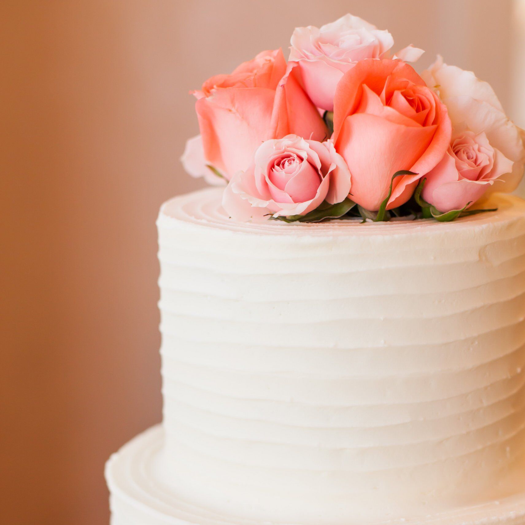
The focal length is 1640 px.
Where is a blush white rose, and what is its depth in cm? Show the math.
Location: (482, 122)
Edges: (437, 59), (521, 179)
Apparent span = √((521 − 437)² + (179 − 59)²) = 146 px
Real span ≈ 6.4 cm
Depth = focal length × real span ÷ apparent span = 1640 × 6.4 ÷ 146 = 71.9 cm
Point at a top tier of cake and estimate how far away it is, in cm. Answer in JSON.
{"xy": [342, 359], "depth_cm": 68.6}
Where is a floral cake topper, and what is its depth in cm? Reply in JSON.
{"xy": [352, 131], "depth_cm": 67.7}
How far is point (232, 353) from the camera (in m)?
0.702
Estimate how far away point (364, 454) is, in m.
0.698
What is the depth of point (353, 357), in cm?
68.6
